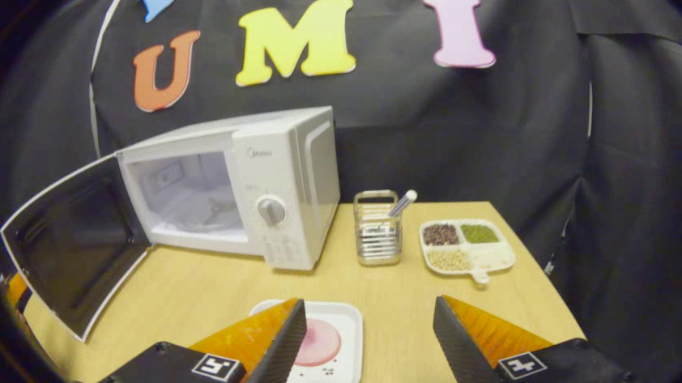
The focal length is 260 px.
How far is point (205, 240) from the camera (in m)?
0.424
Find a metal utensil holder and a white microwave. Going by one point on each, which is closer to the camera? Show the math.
Metal utensil holder: at (379, 227), depth ≈ 43.9 cm
White microwave: at (261, 188), depth ≈ 33.2 cm
Depths: 33.2 < 43.9
Answer: white microwave
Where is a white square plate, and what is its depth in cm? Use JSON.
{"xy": [345, 366], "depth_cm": 24.0}
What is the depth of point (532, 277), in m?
0.347
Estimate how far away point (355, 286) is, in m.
0.380
